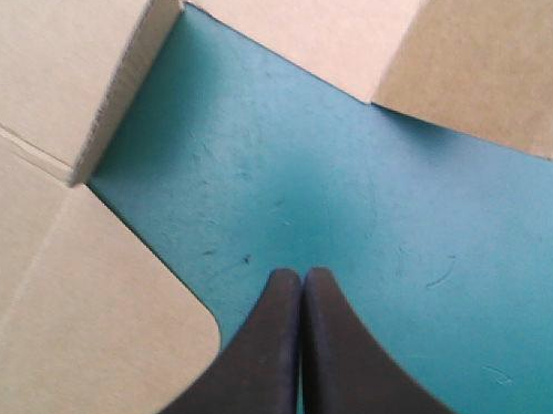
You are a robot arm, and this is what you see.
sensor-to-spot at pixel (299, 11) distance: 26.0 cm.
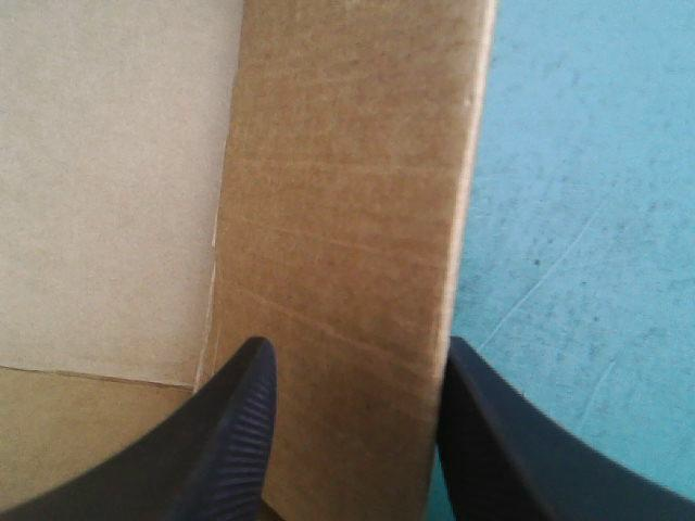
sensor-to-spot at pixel (181, 453) distance: 7.5 cm.
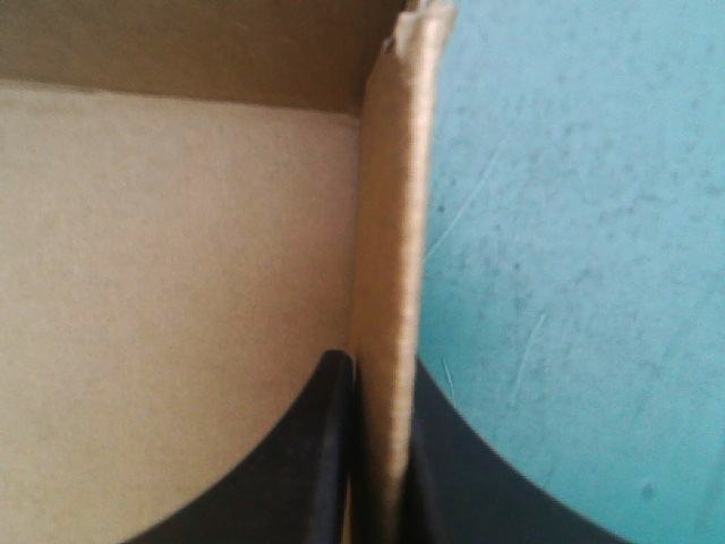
sensor-to-spot at pixel (133, 306) distance: 14.9 cm.
